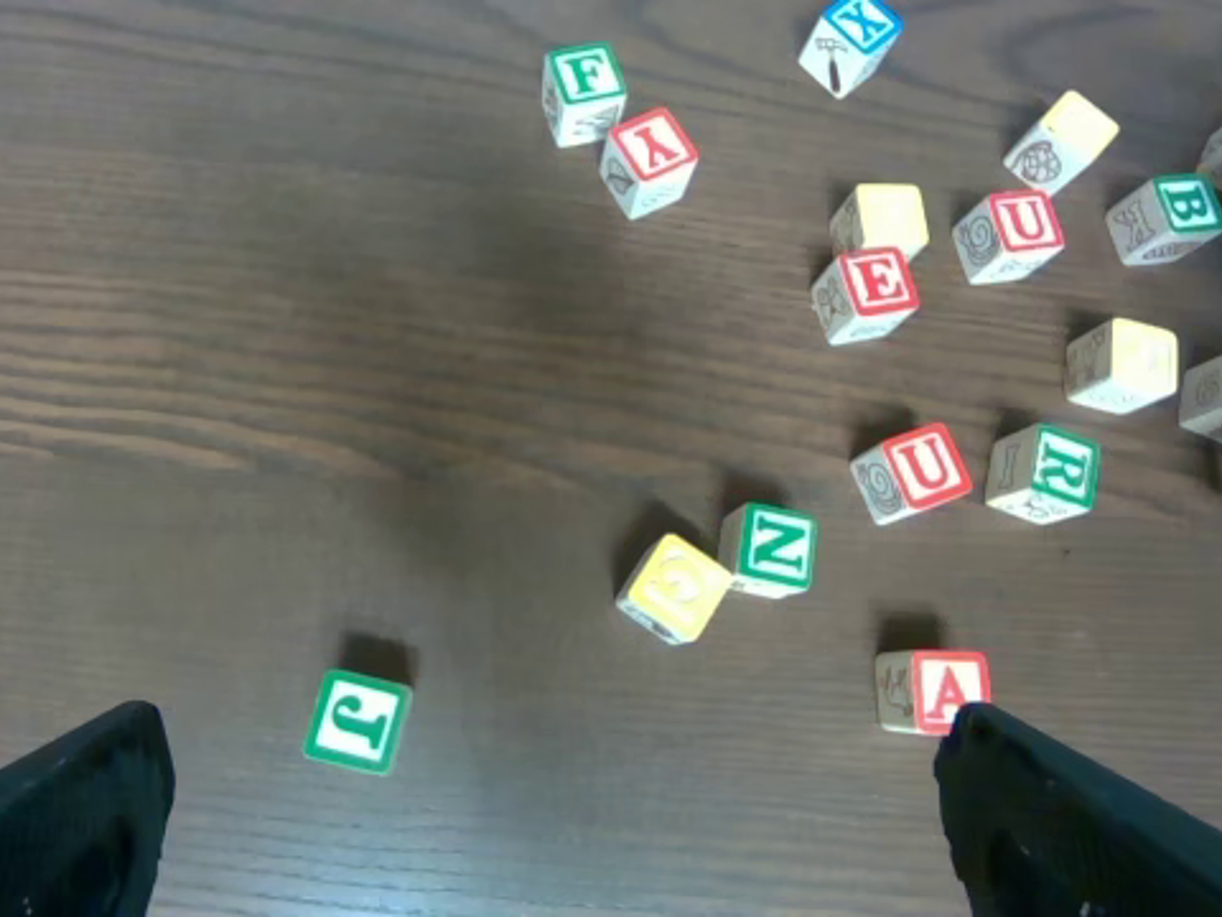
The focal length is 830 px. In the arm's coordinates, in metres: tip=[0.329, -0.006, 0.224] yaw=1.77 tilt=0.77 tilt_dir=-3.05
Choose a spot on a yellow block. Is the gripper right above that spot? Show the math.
Yellow block: at (1078, 123)
Spot straight below the gripper: (477, 728)
Gap right in the picture ≈ 0.268 m
Gap up in the picture ≈ 0.272 m
Picture right, in the arm's axes = (cos(yaw), sin(yaw)) = (cos(1.77), sin(1.77)) = (-0.198, 0.980)
Picture up, in the arm's axes = (-sin(yaw), cos(yaw)) = (-0.980, -0.198)
Move = gap right * picture right + gap up * picture up = 0.268 * (-0.198, 0.980) + 0.272 * (-0.980, -0.198) = (-0.320, 0.209) m
Target = tip + move = (0.329, -0.006) + (-0.320, 0.209) = (0.009, 0.203) m
Distance to move = sqrt((-0.320)^2 + 0.209^2) = 0.382 m
Lined up (within 0.02 m)? 0.382 >= 0.02, so no
